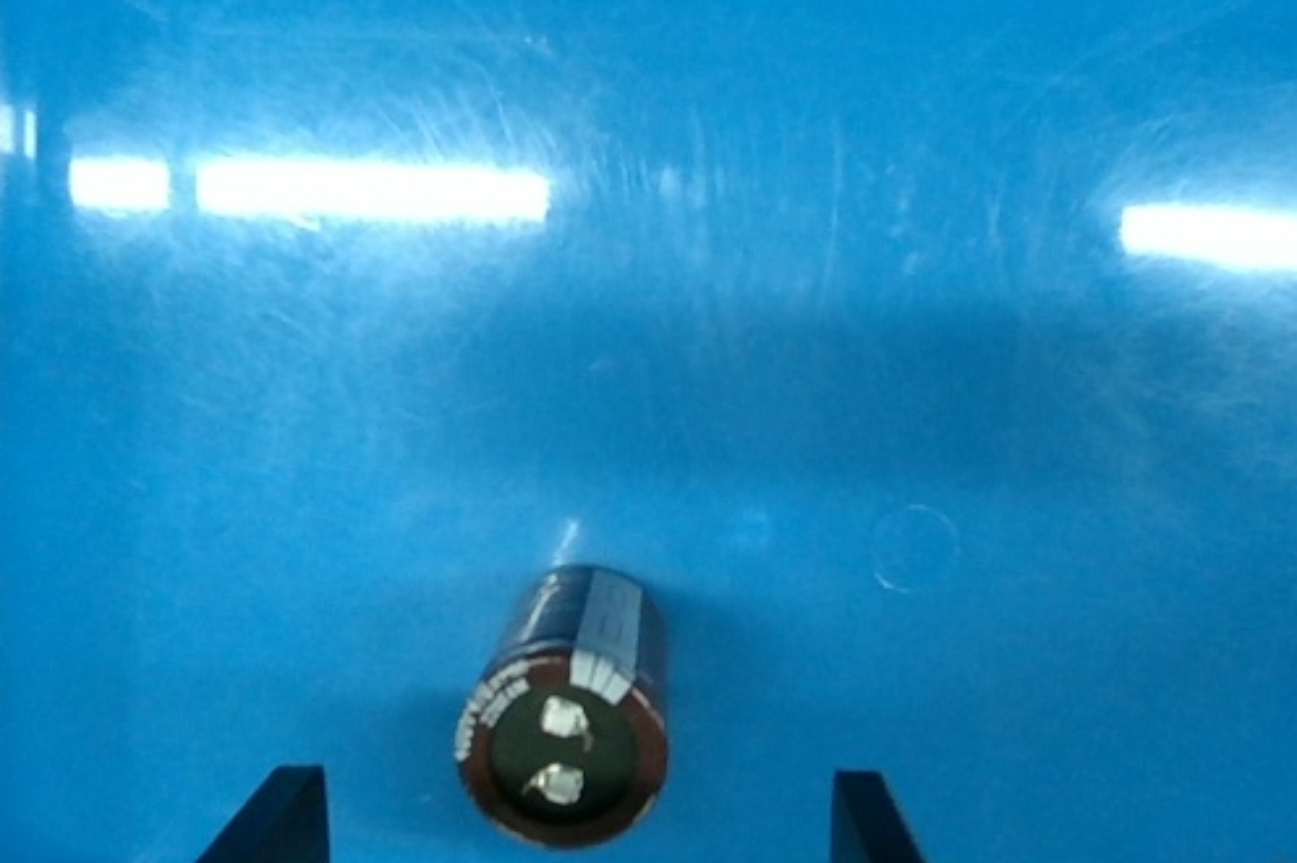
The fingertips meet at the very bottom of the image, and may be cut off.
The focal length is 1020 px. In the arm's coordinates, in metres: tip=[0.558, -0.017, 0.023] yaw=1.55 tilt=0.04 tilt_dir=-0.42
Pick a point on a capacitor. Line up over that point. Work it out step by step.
Capacitor: at (560, 746)
Where the gripper would land: (588, 769)
Gap right in the image ≈ 0.000 m
Gap up in the image ≈ 0.024 m
Image right, in the arm's axes = (cos(yaw), sin(yaw)) = (cos(1.55), sin(1.55)) = (0.021, 1.000)
Image up, in the arm's axes = (-sin(yaw), cos(yaw)) = (-1.000, 0.021)
Move = gap right · image right + gap up · image up = 0.000 · (0.021, 1.000) + 0.024 · (-1.000, 0.021) = (-0.024, 0.001) m
Goal = tip + move = (0.558, -0.017) + (-0.024, 0.001) = (0.534, -0.016) m
Distance to move = √((-0.024)² + 0.001²) = 0.024 m
Already lined up (within 0.02 m)? 0.024 ≥ 0.02, so no
